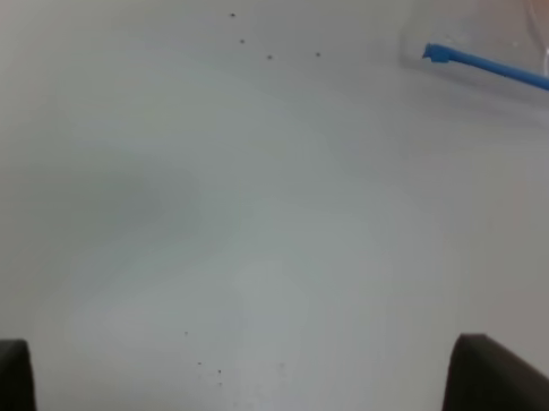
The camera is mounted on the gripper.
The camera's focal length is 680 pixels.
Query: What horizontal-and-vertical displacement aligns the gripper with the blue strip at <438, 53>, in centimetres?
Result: Approximately 10.6cm to the right and 1.7cm up.
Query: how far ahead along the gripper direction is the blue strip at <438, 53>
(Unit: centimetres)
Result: 24.7cm.
